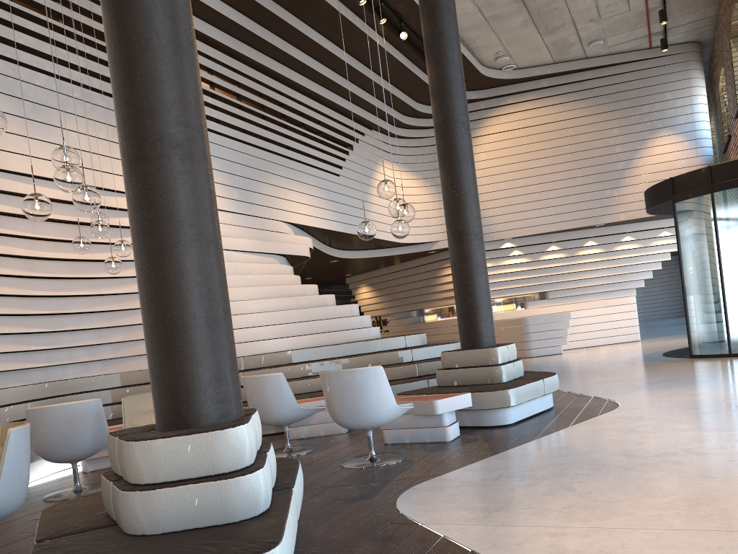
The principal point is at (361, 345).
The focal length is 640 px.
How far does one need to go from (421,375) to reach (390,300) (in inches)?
387

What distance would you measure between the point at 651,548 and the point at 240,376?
5737 millimetres

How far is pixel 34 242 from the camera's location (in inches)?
248

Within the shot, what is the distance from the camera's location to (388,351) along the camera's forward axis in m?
8.27

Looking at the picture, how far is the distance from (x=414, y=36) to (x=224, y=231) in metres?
5.42

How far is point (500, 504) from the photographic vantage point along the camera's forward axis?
3.43m

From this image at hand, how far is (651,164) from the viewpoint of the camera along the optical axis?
13398 mm

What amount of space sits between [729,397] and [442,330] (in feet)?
34.4

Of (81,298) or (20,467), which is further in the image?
(81,298)

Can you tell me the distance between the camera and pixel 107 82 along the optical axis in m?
6.95

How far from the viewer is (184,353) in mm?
2595

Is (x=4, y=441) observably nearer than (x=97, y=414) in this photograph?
Yes

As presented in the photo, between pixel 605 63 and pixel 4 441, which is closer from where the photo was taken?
pixel 4 441

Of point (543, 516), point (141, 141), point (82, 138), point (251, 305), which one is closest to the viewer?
point (141, 141)

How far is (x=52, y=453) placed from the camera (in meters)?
4.99

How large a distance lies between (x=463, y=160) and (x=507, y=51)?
7.34 metres

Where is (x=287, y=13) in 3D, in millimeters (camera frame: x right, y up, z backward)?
(-1065, 4799, -9181)

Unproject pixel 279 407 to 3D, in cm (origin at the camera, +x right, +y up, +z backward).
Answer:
(-72, -55, -563)

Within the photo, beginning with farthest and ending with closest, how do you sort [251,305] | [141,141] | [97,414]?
[251,305] > [97,414] > [141,141]

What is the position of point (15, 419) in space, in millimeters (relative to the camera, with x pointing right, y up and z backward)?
(-3521, -749, -6463)

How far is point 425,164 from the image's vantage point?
47.4 feet

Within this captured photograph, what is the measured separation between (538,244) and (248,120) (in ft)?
25.6

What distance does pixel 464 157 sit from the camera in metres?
6.52
